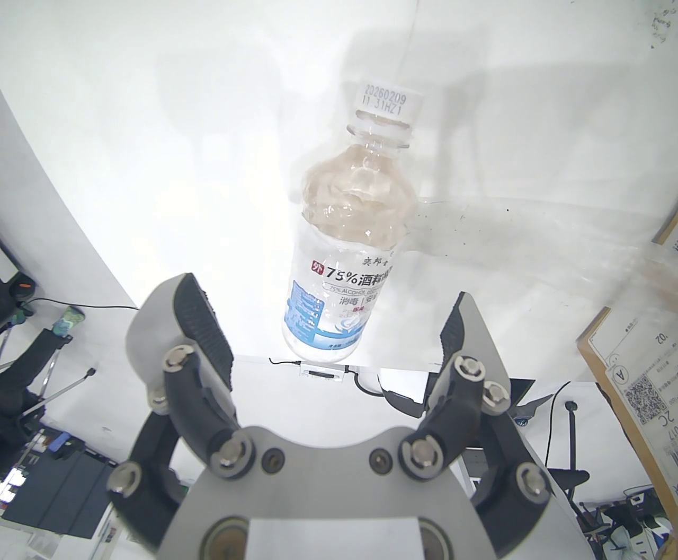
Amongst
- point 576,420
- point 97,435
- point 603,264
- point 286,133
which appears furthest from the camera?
point 97,435

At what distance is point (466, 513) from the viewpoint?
0.162 feet

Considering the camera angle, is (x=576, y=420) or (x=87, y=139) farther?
(x=576, y=420)

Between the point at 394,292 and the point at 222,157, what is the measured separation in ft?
0.55

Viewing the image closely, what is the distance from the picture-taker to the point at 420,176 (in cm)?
15.8

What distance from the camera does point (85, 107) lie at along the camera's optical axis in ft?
0.50

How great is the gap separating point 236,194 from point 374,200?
0.11 metres

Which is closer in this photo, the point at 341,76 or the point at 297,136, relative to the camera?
the point at 341,76

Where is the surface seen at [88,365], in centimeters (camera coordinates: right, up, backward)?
(-186.9, -64.4, -184.6)

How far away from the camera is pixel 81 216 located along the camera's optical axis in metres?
0.21

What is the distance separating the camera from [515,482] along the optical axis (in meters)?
0.06

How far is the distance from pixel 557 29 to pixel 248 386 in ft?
6.27

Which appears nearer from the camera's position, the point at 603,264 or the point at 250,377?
the point at 603,264

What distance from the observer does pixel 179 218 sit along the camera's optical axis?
202 mm

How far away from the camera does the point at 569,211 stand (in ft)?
0.52

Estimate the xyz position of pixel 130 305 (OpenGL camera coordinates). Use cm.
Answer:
(-107.9, -12.8, -132.6)

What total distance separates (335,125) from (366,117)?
0.04 meters

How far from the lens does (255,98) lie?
0.462 ft

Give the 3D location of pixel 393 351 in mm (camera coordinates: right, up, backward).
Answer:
(71, -78, -281)

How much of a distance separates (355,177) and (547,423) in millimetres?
2216

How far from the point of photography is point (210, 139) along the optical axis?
6.25 inches

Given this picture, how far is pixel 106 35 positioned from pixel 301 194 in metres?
0.14

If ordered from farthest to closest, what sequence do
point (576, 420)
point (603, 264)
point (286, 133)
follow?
point (576, 420)
point (603, 264)
point (286, 133)
